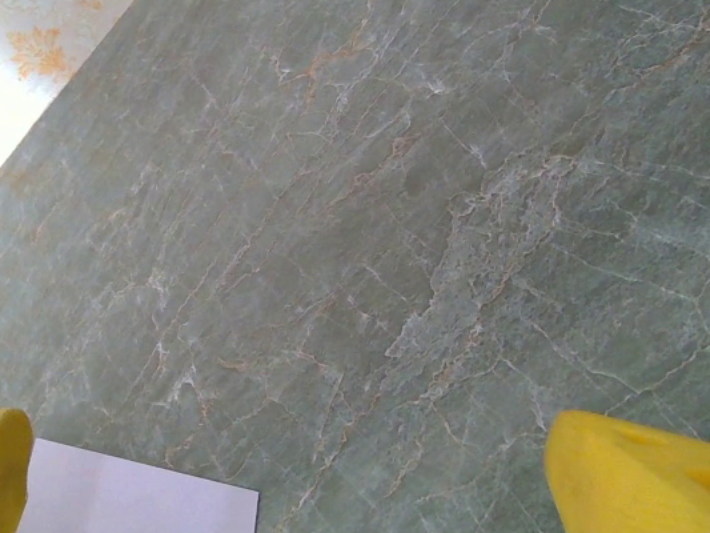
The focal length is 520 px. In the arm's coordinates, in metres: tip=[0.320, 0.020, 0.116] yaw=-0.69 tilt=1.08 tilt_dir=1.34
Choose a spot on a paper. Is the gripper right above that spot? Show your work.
Paper: pixel (99, 509)
Where the gripper would land: (497, 458)
Offset right in the picture ≈ -0.209 m
Offset up in the picture ≈ -0.017 m
Picture right, in the arm's axes = (cos(yaw), sin(yaw)) = (cos(-0.69), sin(-0.69)) = (0.771, -0.637)
Picture up, in the arm's axes = (-sin(yaw), cos(yaw)) = (0.637, 0.771)
Move = offset right × picture right + offset up × picture up = -0.209 × (0.771, -0.637) + (-0.017) × (0.637, 0.771) = (-0.172, 0.120) m
New position = tip + move = (0.320, 0.020) + (-0.172, 0.120) = (0.148, 0.140) m
Length of the move = √((-0.172)² + 0.120²) = 0.210 m
Lined up (within 0.02 m)? 0.210 ≥ 0.02, so no
